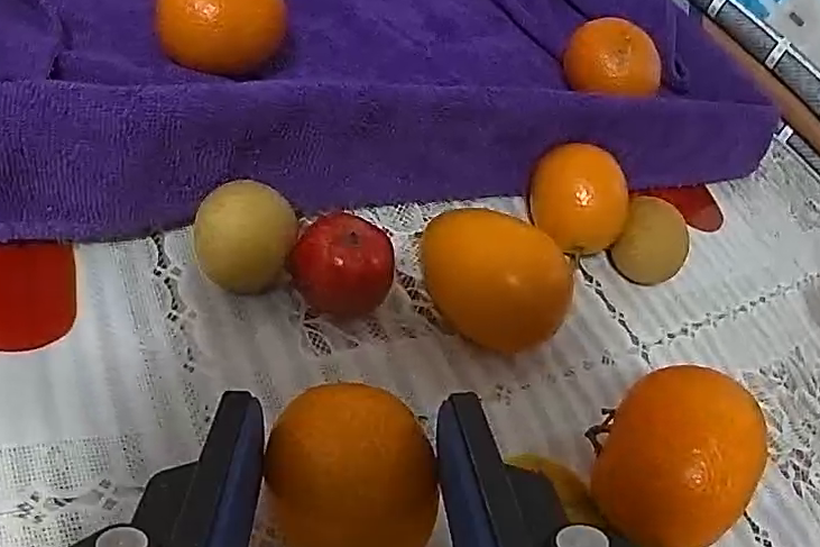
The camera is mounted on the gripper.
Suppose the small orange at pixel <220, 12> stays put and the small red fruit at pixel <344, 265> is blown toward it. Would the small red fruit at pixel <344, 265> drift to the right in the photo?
no
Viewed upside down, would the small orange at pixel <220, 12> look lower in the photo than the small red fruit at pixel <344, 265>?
yes
